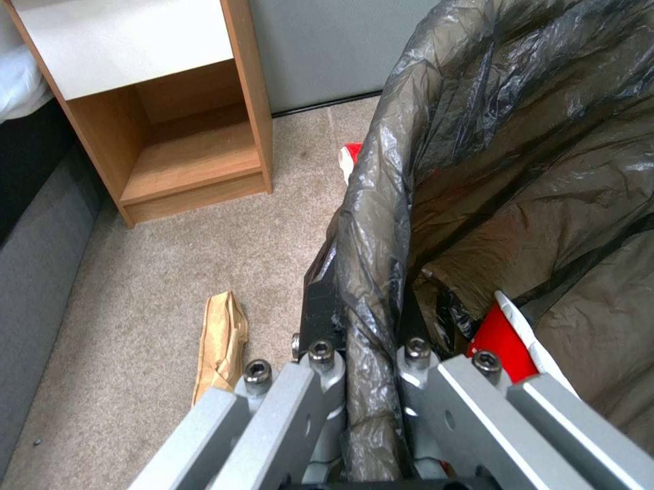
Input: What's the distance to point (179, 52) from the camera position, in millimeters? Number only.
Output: 660
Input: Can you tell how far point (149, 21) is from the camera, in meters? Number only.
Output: 0.624
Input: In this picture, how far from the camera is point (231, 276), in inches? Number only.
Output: 28.7
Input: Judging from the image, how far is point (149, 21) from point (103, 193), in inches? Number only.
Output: 18.1
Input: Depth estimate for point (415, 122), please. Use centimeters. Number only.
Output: 11.2
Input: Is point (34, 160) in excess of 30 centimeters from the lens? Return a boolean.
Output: true
